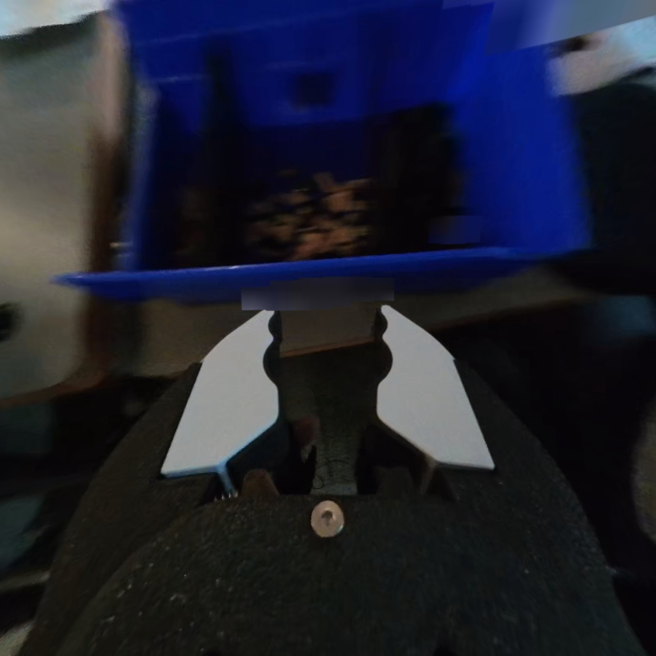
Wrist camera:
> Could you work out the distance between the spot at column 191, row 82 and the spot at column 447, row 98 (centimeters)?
It comes to 23.2 cm.
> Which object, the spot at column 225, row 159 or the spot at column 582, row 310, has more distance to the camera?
Looks like the spot at column 582, row 310.
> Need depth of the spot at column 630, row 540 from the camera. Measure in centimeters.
The spot at column 630, row 540 sits about 23.3 cm away.
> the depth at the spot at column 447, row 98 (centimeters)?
25.5 cm, roughly.
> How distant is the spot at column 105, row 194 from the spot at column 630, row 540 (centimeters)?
Roughly 56.4 cm.
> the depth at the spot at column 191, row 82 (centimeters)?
The spot at column 191, row 82 sits about 24.4 cm away.
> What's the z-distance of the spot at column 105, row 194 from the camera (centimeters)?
It's about 26.5 cm away.
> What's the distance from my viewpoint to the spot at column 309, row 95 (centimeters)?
Approximately 25.5 cm.
